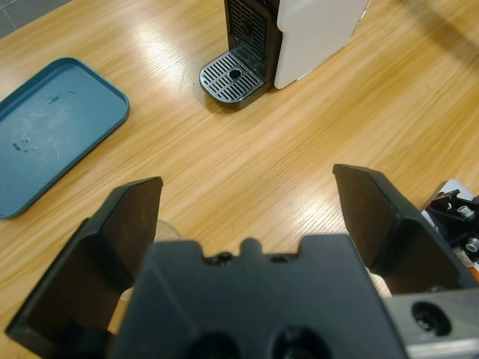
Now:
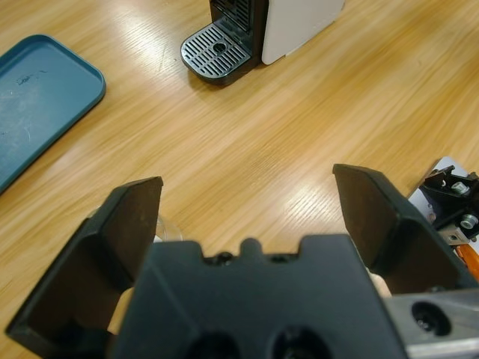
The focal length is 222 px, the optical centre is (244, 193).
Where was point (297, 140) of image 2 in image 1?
[307, 161]
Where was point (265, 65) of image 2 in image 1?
[277, 89]
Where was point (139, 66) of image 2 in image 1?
[160, 90]
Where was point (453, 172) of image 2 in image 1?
[458, 195]
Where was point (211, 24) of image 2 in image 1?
[228, 51]
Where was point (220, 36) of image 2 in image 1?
[236, 63]
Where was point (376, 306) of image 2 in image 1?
on the gripper
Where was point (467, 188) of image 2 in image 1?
[472, 212]
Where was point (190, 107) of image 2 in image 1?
[206, 128]
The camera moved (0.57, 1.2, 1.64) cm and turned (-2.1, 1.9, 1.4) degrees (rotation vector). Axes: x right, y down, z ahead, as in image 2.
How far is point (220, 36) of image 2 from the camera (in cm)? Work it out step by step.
In image 1: (236, 63)
Lens distortion: small
With the camera's turn undone = (236, 63) rotated by (2.1, -1.9, -1.4) degrees = (225, 52)
Parallax in y = 52 - 36 = 16 px
Pixels from centre = 52 - 193 = -141 px
Depth = (focal length * move down - pixels from centre * move ahead) / parallax = (222 * 1.2 - (-141) * 1.64) / 16 = (266.4 - (-231.24)) / 16 = 497.64 / 16 = 31.1 cm
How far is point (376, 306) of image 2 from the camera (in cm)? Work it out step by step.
In image 1: it moves with the camera, so can't triangulate
Depth by eye: about 4.5 cm
